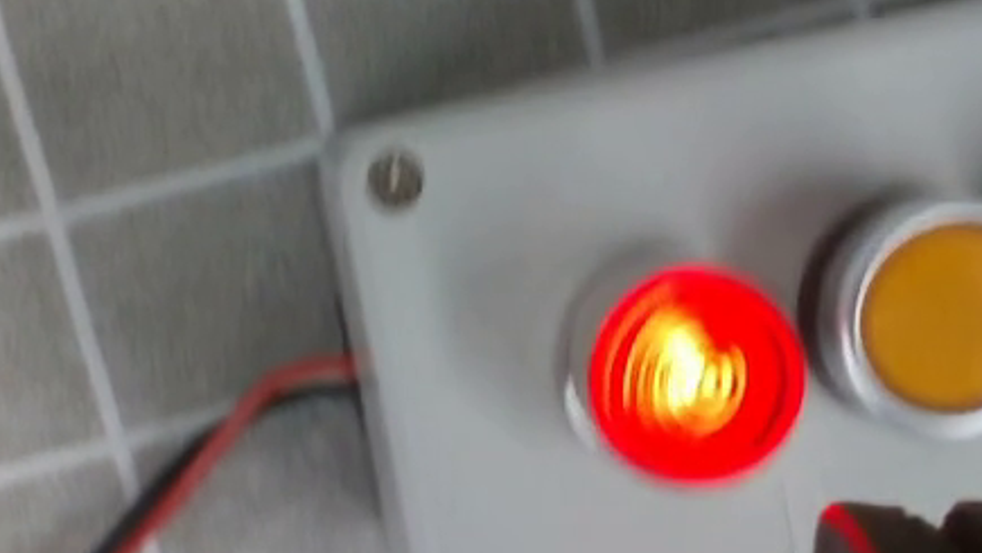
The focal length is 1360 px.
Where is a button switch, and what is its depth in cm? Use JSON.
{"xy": [694, 373], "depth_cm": 15.7}
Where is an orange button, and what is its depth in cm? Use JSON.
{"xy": [951, 317], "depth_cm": 16.5}
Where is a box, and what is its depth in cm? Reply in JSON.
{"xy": [599, 511], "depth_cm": 17.5}
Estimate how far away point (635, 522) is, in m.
0.176
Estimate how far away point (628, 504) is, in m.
0.175
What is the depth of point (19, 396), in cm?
23.0
